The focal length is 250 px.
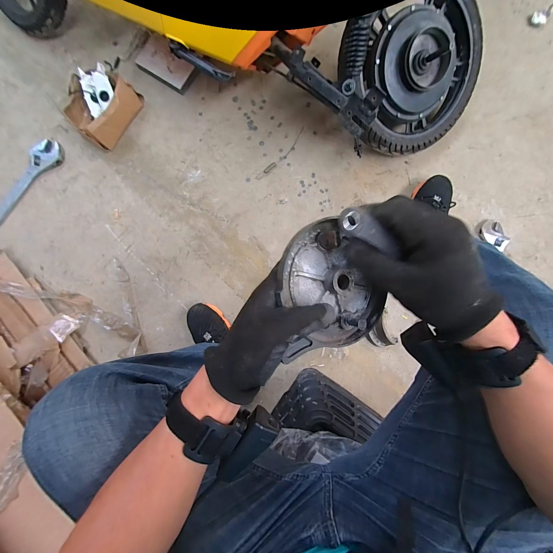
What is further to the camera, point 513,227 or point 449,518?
point 513,227

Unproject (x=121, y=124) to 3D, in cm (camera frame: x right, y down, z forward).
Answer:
(-47.0, -45.9, 75.4)

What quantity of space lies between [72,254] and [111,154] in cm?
33.2

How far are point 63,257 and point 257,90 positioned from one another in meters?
0.785

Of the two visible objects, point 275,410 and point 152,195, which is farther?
point 152,195

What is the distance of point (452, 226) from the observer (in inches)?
7.14

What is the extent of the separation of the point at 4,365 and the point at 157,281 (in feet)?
1.329

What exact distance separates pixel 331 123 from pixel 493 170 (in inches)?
18.98

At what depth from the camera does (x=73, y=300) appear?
0.739 metres

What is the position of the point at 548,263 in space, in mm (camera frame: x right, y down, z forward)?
(738, -35, 676)

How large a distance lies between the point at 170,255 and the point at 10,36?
956 millimetres

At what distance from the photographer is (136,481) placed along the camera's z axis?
20.5cm

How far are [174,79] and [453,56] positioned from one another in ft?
2.542

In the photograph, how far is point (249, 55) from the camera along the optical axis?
59.5cm

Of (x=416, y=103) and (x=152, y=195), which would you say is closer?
(x=416, y=103)

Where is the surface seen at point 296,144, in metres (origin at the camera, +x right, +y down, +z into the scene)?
(0.061, -0.397, 0.750)

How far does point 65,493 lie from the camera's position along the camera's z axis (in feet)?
0.751

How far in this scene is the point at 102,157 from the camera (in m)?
0.781

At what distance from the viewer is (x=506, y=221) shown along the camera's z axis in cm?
69.0

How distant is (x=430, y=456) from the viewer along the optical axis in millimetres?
309

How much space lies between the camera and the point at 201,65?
0.618 meters

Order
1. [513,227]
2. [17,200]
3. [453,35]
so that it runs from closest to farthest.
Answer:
[453,35]
[513,227]
[17,200]

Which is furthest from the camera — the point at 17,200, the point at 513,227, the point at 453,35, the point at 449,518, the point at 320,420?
the point at 17,200
